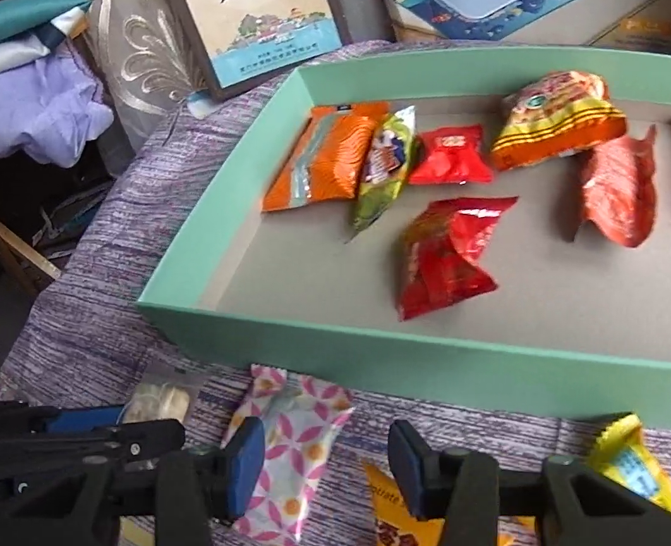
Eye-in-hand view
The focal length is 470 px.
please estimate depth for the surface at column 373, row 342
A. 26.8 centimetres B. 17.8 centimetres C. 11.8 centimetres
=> B
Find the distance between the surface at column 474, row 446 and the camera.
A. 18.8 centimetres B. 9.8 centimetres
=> A
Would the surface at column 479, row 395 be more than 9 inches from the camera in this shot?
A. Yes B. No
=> B
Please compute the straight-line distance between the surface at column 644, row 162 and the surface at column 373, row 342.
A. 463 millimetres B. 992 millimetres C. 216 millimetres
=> C
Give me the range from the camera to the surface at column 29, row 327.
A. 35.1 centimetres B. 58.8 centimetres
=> A
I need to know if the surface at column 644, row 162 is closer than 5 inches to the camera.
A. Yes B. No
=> B
